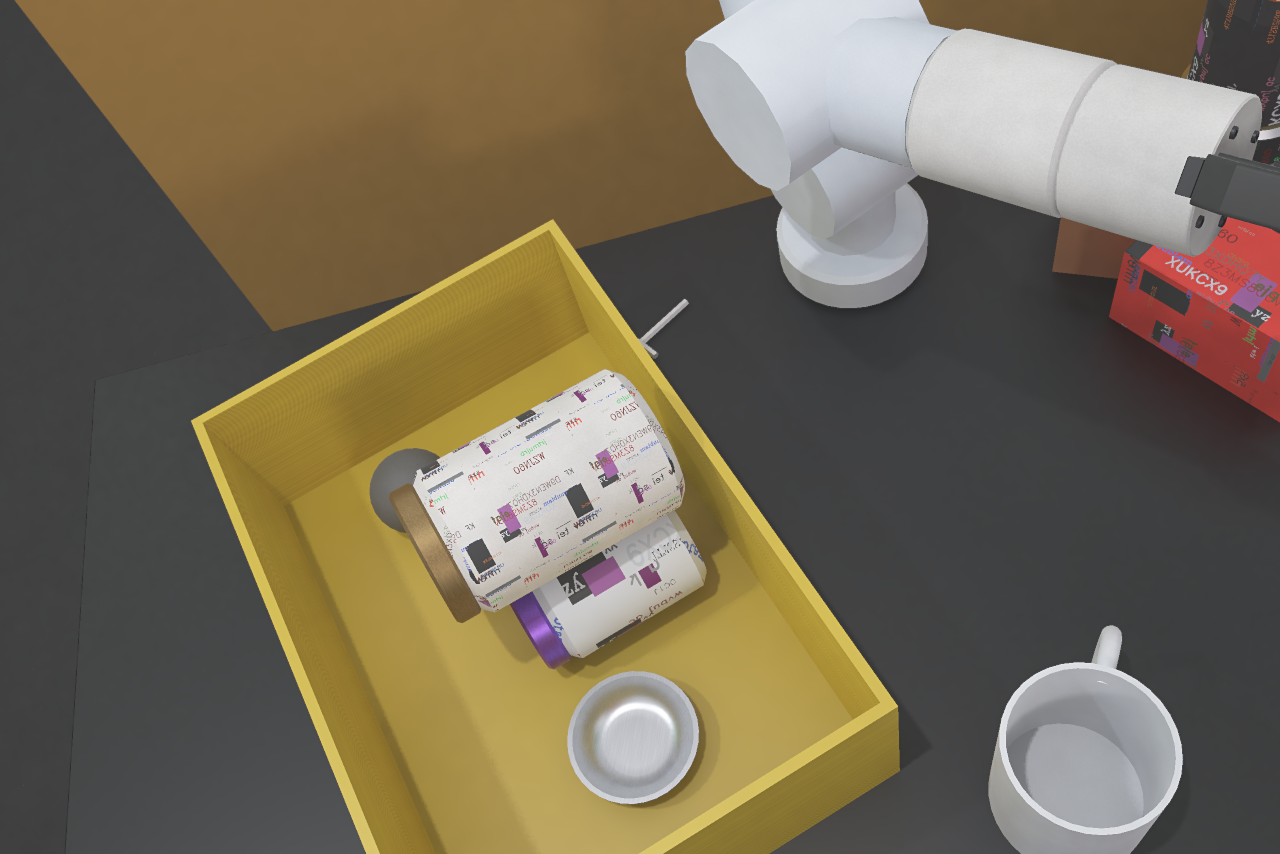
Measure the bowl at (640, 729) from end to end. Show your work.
Real size ≈ 7.8 cm
Opposite edges: (585, 785), (680, 689)
Apparent size = sqrt((680 - 585)^2 + (785 - 689)^2) = 135 px
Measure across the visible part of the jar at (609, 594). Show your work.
Real size ≈ 10.9 cm
Opposite edges: (530, 640), (694, 546)
Apparent size = sqrt((694 - 530)^2 + (640 - 546)^2) = 189 px
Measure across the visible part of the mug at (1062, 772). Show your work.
Real size ≈ 10.7 cm
Opposite edges: (993, 814), (1166, 711)
Apparent size = sqrt((1166 - 993)^2 + (814 - 711)^2) = 201 px
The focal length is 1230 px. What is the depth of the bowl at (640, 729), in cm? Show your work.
Distance = focal length * real size / apparent size = 1230 * 7.8 / 135 = 71.1 cm
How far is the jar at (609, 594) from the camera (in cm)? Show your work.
Distance = focal length * real size / apparent size = 1230 * 10.9 / 189 = 70.9 cm
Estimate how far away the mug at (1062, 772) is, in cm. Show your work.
Distance = focal length * real size / apparent size = 1230 * 10.7 / 201 = 65.5 cm
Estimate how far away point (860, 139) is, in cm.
54.2
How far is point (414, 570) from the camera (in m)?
0.815
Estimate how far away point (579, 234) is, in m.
1.380
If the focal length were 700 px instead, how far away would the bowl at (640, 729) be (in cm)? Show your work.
Distance = focal length * real size / apparent size = 700 * 7.8 / 135 = 40.4 cm
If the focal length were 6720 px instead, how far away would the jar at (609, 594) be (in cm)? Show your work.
Distance = focal length * real size / apparent size = 6720 * 10.9 / 189 = 387.6 cm
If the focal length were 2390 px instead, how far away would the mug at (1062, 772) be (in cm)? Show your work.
Distance = focal length * real size / apparent size = 2390 * 10.7 / 201 = 127.2 cm
